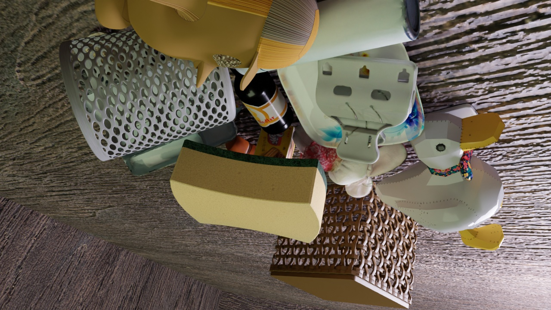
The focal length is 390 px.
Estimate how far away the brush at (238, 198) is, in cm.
68.5
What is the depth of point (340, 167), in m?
0.677
